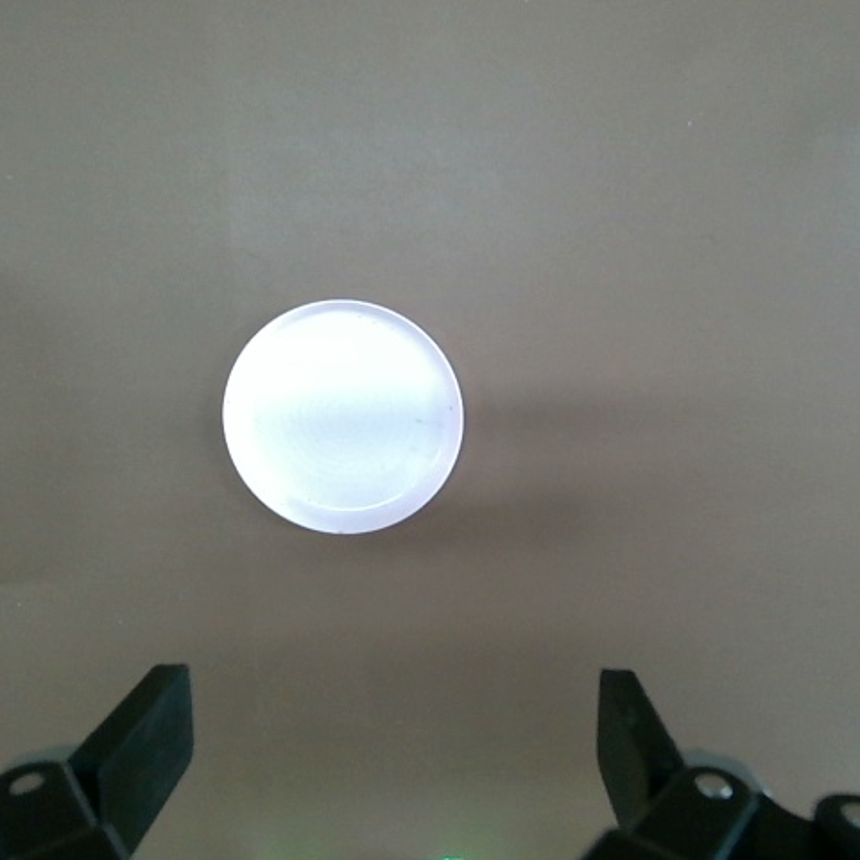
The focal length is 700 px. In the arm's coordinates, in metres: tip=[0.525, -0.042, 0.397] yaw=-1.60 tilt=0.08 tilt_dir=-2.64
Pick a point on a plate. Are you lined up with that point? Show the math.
Plate: at (343, 411)
Spot straight below the gripper: (408, 415)
Gap right in the image ≈ -0.051 m
Gap up in the image ≈ 0.005 m
Image right, in the arm's axes = (cos(yaw), sin(yaw)) = (cos(-1.60), sin(-1.60)) = (-0.029, -1.000)
Image up, in the arm's axes = (-sin(yaw), cos(yaw)) = (1.000, -0.029)
Move = gap right * image right + gap up * image up = -0.051 * (-0.029, -1.000) + 0.005 * (1.000, -0.029) = (0.006, 0.051) m
Target = tip + move = (0.525, -0.042) + (0.006, 0.051) = (0.531, 0.009) m
Length of the move = sqrt(0.006^2 + 0.051^2) = 0.051 m
Lined up (within 0.02 m)? 0.051 >= 0.02, so no
